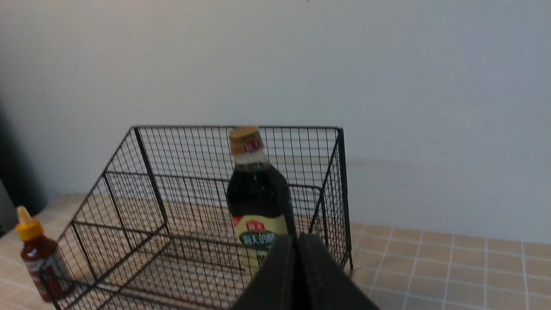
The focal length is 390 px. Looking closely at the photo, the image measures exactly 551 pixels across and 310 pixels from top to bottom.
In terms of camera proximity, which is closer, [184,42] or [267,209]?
[267,209]

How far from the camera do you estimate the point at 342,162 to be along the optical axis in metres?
0.53

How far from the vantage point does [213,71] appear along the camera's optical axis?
0.68m

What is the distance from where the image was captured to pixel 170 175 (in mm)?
843

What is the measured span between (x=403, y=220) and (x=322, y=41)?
333 mm

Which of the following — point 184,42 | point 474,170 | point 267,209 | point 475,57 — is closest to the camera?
point 267,209

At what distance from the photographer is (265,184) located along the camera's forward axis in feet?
1.38

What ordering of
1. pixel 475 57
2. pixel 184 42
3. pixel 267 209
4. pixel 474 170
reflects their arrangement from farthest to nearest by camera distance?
pixel 184 42
pixel 474 170
pixel 475 57
pixel 267 209

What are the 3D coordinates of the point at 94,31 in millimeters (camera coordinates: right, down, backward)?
(-360, -249, -747)

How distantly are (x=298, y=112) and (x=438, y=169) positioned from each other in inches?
9.38

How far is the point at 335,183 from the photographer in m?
0.56

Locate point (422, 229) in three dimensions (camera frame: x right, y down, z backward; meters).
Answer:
(0.238, 0.115, -0.671)

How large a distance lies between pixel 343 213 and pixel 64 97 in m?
0.69

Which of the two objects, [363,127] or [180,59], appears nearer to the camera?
[363,127]

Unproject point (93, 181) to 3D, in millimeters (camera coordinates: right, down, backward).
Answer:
(-479, 48, -989)

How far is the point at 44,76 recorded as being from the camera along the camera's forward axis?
867 millimetres

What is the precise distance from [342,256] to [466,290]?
174 mm

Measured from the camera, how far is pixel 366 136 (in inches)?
24.68

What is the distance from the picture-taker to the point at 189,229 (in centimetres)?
78.3

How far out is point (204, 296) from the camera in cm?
61.6

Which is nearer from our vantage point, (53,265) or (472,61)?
(472,61)

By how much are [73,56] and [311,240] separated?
85.2cm

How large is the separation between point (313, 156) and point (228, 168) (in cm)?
18.5
